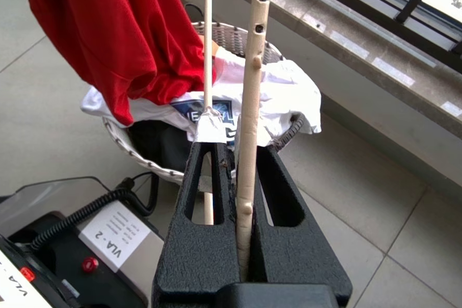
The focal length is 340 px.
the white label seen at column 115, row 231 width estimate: 100 mm.
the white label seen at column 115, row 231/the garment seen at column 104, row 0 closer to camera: The garment.
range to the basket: 730 mm.
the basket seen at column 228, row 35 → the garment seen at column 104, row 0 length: 410 mm.
